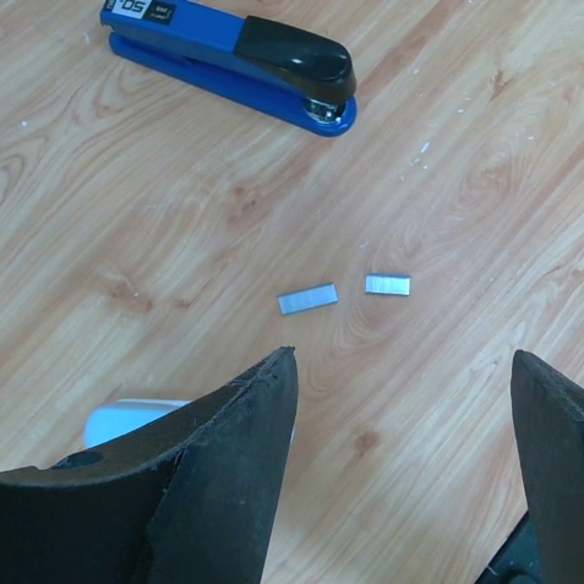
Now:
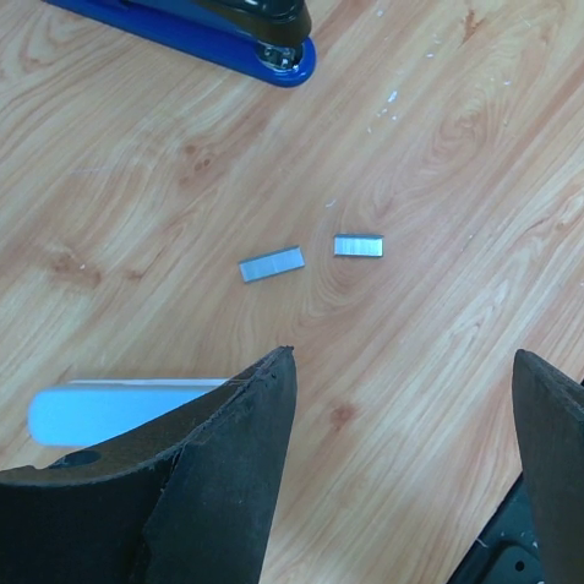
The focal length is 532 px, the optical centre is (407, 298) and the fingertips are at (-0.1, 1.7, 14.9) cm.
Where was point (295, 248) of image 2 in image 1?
[329, 284]
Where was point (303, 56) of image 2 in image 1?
[345, 110]
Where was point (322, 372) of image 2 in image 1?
[349, 401]
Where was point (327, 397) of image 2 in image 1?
[353, 424]
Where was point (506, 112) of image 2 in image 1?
[529, 164]
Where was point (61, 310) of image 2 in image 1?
[115, 333]
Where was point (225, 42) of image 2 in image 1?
[277, 96]
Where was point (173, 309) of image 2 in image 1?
[215, 336]
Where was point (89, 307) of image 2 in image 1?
[141, 332]
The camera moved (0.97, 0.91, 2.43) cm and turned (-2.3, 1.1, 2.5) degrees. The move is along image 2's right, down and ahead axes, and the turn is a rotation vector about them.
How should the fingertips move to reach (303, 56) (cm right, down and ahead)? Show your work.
Match in image 1: (345, 110)
Lens distortion: small
Without the rotation = (345, 110) rotated by (2.3, -1.1, -2.5) degrees = (325, 88)
Shift in y = 88 - 56 = 32 px
Pixels from centre = 88 - 298 = -210 px
Depth = (focal length · move down - pixels from centre · move ahead) / shift = (532 · 0.91 - (-210) · 2.43) / 32 = (484.12 - (-510.3)) / 32 = 994.42 / 32 = 31.1 cm
Right of the camera ≈ -6.2 cm
Down from the camera ≈ -14.3 cm
From the fingertips = (right, down, depth) - fingertips = (-6.2, -14.3, 31.1) - (-0.1, 1.7, 14.9) = (-6.1, -16.0, 16.2) cm
Between the fingers? no
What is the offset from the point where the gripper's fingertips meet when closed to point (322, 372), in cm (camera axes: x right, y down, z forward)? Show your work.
Match in image 1: (349, 401)
Lens distortion: small
Without the rotation = (349, 401) rotated by (2.3, -1.1, -2.5) degrees = (343, 382)
Shift in x = 343 - 322 = 21 px
Pixels from centre = 343 - 407 = -64 px
Depth = (focal length · move right - pixels from centre · move ahead) / shift = (532 · 0.97 - (-64) · 2.43) / 21 = (516.04 - (-155.52)) / 21 = 671.56 / 21 = 32.0 cm
Right of the camera = (x - centre x) · depth / focal length = (322 - 407) · 32.0 / 532 = -5.1 cm
Down from the camera = (y - centre y) · depth / focal length = (372 - 298) · 32.0 / 532 = 4.5 cm
From the fingertips = (right, down, depth) - fingertips = (-5.1, 4.5, 32.0) - (-0.1, 1.7, 14.9) = (-5.0, 2.8, 17.1) cm
Between the fingers? no
